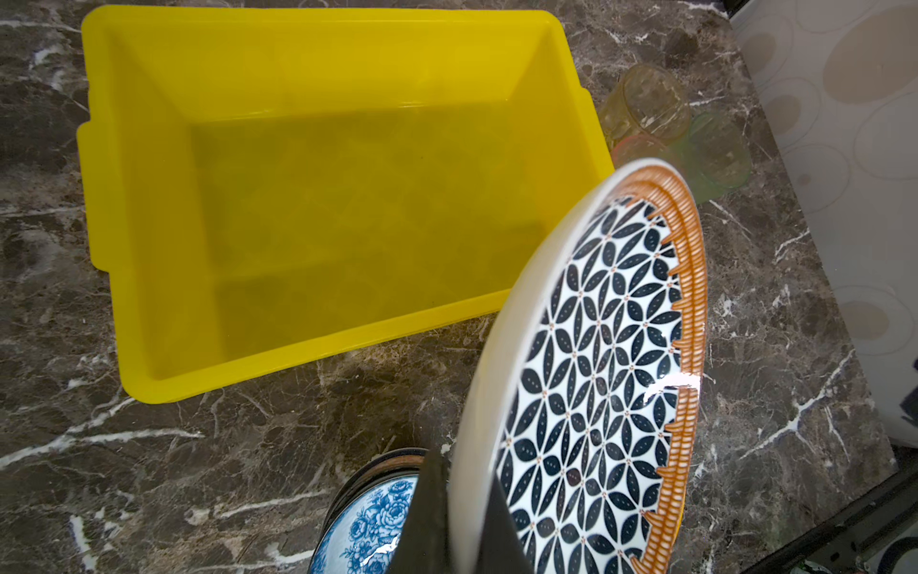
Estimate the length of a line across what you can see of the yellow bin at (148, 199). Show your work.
True span: about 37.7 cm
Edges: (86, 217), (587, 92)
Apparent span = sqrt((587 - 86)^2 + (217 - 92)^2) = 516 px
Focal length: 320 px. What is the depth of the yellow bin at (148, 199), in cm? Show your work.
Distance = focal length * true span / apparent span = 320 * 37.7 / 516 = 23.4 cm
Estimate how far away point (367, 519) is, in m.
0.236
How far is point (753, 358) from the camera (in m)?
0.414
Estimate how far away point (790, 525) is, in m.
0.382
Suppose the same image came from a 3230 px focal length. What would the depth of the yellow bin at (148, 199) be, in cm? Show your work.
Distance = focal length * true span / apparent span = 3230 * 37.7 / 516 = 236.0 cm
